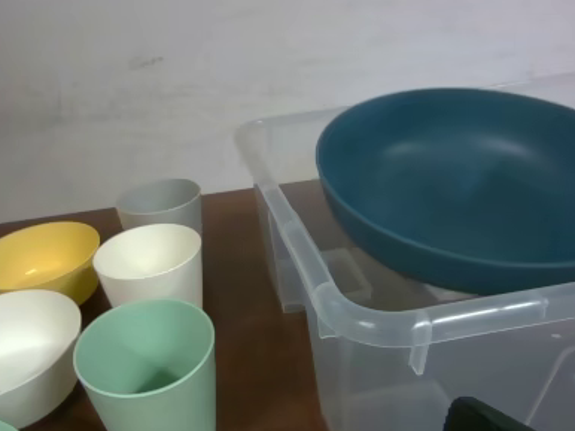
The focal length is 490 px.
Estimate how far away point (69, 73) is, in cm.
53.8
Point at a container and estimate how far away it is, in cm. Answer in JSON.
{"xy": [568, 352], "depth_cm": 19.0}
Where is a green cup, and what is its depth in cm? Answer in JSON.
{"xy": [145, 364], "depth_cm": 29.8}
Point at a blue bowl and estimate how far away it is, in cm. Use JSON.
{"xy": [443, 166], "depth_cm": 34.0}
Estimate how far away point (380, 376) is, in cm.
18.7
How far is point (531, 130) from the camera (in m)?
0.324
